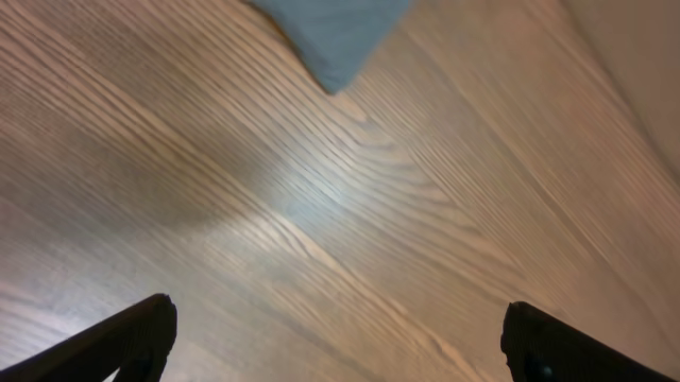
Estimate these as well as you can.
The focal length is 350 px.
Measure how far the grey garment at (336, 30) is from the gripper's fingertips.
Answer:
24.8 centimeters
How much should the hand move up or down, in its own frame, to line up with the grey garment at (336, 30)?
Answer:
up by 6.7 centimeters
